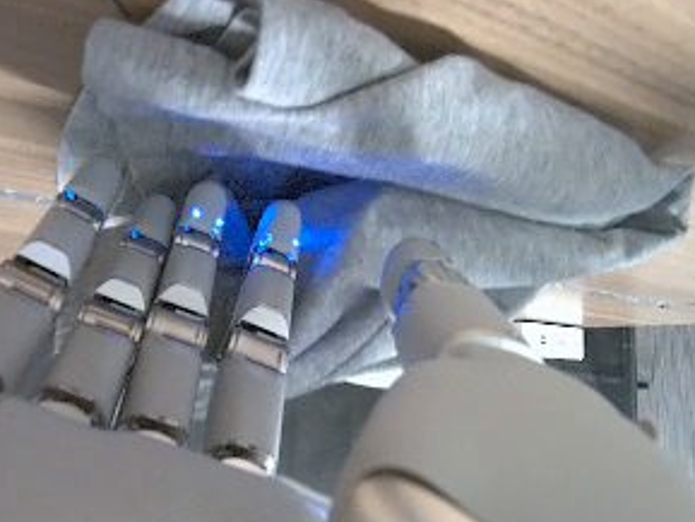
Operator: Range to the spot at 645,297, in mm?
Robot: approximately 629 mm
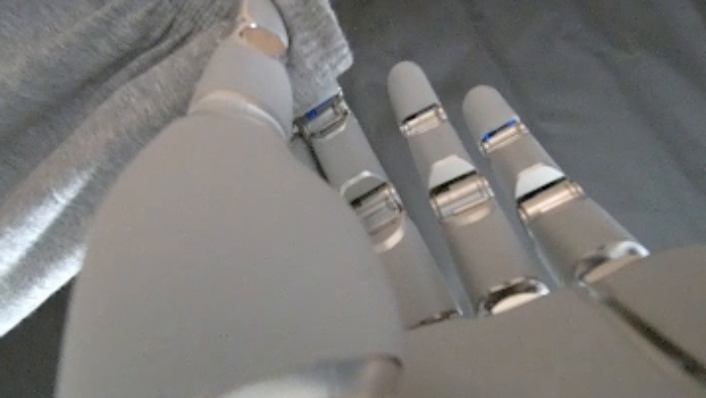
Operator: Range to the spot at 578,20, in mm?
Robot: approximately 618 mm
